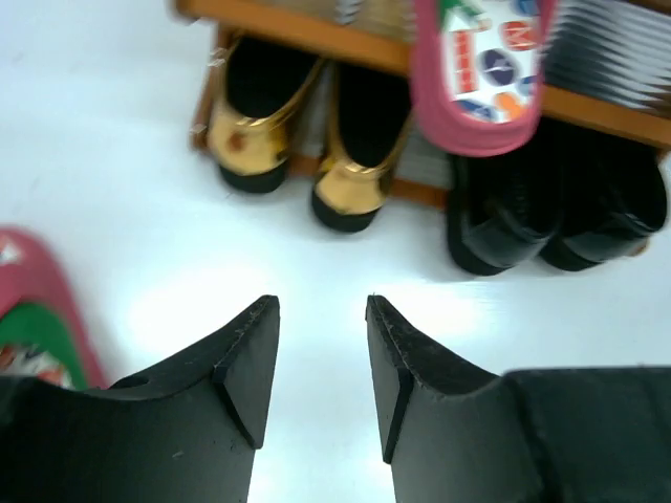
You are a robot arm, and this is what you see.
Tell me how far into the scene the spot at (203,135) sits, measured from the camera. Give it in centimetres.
38.8 cm
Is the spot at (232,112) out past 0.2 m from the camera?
yes
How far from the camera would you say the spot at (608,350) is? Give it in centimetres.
44.7 cm
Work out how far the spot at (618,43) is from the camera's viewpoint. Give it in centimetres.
34.0 cm
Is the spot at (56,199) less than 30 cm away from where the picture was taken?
no
